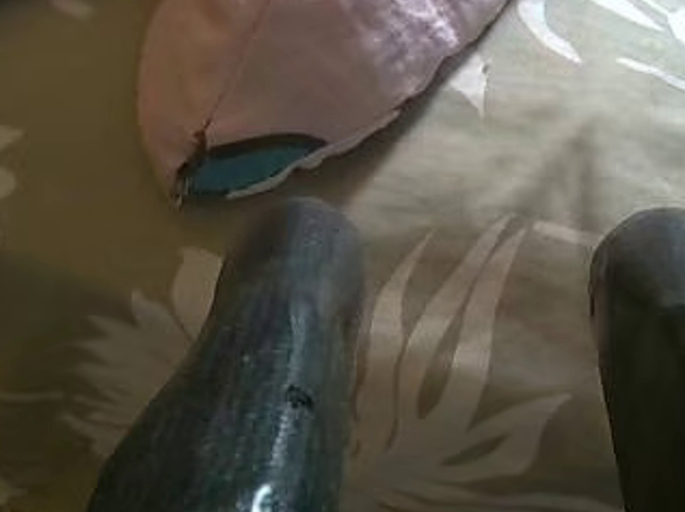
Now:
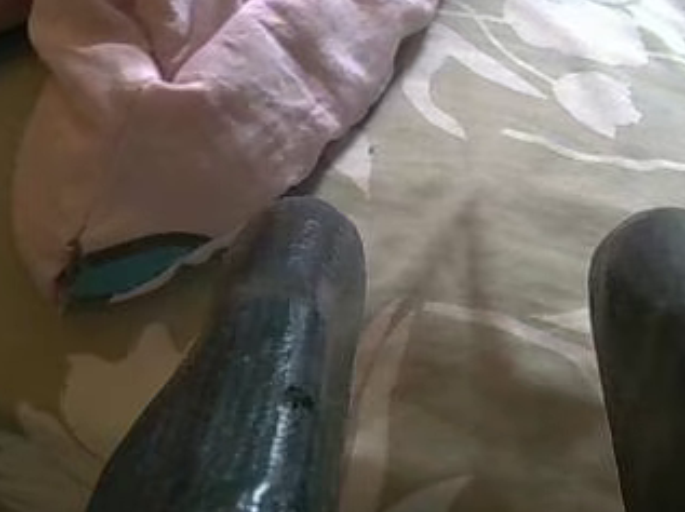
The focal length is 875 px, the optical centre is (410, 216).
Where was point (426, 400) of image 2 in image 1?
[530, 319]
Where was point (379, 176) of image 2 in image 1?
[493, 95]
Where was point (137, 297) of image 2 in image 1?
[251, 195]
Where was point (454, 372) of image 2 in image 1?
[560, 293]
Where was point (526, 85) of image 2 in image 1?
[641, 16]
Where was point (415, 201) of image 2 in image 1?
[529, 123]
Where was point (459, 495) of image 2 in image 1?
[555, 414]
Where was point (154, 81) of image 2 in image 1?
out of view
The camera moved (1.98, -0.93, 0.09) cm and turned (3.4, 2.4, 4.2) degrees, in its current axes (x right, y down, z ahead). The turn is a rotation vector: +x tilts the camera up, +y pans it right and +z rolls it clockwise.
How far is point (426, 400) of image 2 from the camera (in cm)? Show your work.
In image 1: (530, 319)
Lens distortion: small
With the camera's turn undone = (530, 319) rotated by (-3.4, -2.4, -4.2) degrees = (503, 364)
Shift in x = 503 - 426 = 77 px
Pixels from centre = 503 - 410 = 93 px
Depth = (focal length · move right - pixels from centre · move ahead) / shift = (875 · 1.98 - 93 · 0.09) / 77 = (1732.5 - 8.37) / 77 = 1724.13 / 77 = 22.4 cm
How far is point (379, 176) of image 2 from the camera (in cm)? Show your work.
In image 1: (493, 95)
Lens distortion: small
With the camera's turn undone = (493, 95) rotated by (-3.4, -2.4, -4.2) degrees = (449, 143)
Shift in x = 449 - 379 = 70 px
Pixels from centre = 449 - 410 = 39 px
Depth = (focal length · move right - pixels from centre · move ahead) / shift = (875 · 1.98 - 39 · 0.09) / 70 = (1732.5 - 3.51) / 70 = 1728.99 / 70 = 24.7 cm
